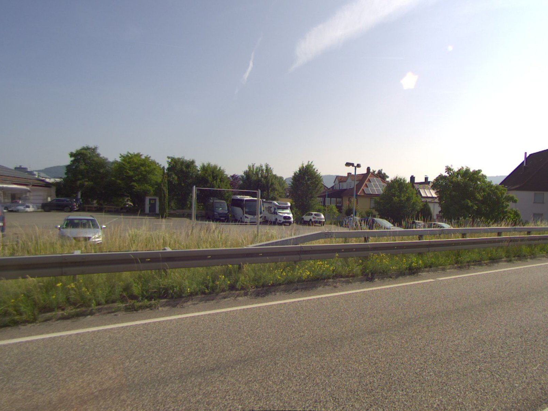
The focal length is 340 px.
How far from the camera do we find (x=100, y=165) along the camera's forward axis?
53.4 meters

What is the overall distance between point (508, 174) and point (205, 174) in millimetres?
50287

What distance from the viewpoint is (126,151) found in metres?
53.1

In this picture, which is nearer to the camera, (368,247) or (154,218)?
(368,247)

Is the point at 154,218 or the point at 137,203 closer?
the point at 154,218

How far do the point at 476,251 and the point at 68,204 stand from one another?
1893 inches

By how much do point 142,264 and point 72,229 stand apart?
9.65 m

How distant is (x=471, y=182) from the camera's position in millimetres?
25683

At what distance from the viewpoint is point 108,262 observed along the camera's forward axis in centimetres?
521

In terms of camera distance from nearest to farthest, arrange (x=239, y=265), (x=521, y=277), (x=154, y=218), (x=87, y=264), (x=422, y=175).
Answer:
(x=87, y=264) < (x=239, y=265) < (x=521, y=277) < (x=154, y=218) < (x=422, y=175)

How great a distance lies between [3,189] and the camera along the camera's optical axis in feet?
90.7

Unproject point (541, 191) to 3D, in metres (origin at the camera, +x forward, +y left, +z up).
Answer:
(49.17, -40.13, 2.02)

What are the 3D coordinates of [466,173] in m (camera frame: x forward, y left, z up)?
(25.36, -14.79, 2.39)

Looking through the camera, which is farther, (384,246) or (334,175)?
(334,175)

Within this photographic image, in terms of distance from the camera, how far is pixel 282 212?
40.0 metres

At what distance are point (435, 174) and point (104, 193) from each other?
47345 mm

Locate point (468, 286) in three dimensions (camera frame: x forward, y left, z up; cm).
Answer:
(649, -383, -153)

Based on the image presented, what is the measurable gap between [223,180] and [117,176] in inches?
605

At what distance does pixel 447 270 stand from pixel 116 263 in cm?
730

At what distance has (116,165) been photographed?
55739mm

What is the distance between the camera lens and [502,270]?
26.9 feet

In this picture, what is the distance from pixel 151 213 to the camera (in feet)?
154

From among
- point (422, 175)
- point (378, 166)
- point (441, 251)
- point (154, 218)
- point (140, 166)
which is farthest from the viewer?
point (422, 175)
